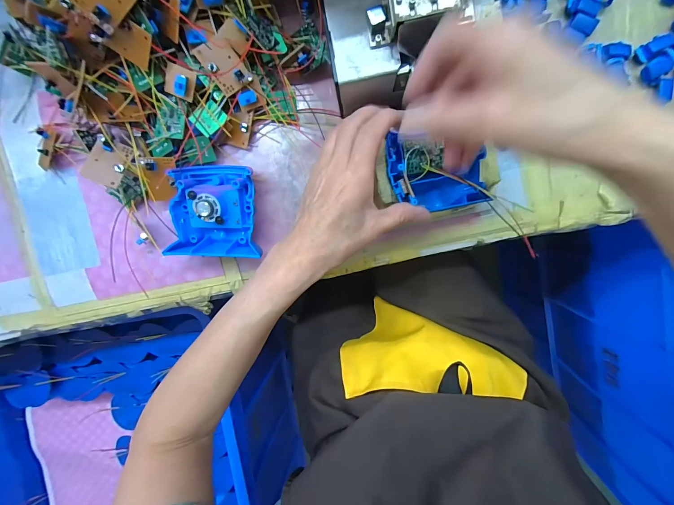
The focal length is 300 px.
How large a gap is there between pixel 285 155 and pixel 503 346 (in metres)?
0.349

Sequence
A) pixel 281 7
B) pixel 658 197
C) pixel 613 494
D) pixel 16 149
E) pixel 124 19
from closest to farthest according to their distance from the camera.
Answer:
pixel 658 197 → pixel 124 19 → pixel 281 7 → pixel 16 149 → pixel 613 494

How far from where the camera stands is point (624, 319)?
0.457 meters

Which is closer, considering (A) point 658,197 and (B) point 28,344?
(A) point 658,197

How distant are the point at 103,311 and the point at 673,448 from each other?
752mm

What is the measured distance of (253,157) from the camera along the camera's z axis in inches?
12.08

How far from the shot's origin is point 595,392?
0.544 m

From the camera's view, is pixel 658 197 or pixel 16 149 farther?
pixel 16 149

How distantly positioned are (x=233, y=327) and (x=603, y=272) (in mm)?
583

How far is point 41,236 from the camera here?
323mm

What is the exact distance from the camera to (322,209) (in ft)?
0.782

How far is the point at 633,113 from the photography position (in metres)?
0.135

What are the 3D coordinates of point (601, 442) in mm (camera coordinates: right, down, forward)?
(501, 360, 564)

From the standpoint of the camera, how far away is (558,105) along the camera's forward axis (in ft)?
0.460

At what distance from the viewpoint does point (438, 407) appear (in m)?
0.271

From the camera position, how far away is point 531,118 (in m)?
0.148

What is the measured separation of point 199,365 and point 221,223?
4.90 inches

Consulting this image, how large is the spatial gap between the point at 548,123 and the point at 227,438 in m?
0.555

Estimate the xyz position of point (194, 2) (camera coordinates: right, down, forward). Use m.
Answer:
(-0.121, -0.211, 0.252)

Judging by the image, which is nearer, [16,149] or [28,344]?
[16,149]

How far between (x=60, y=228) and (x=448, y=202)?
411mm

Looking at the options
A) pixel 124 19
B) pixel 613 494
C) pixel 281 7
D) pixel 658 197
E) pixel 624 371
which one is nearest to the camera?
pixel 658 197

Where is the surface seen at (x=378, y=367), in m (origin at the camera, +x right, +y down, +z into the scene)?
(0.048, 0.133, 0.344)
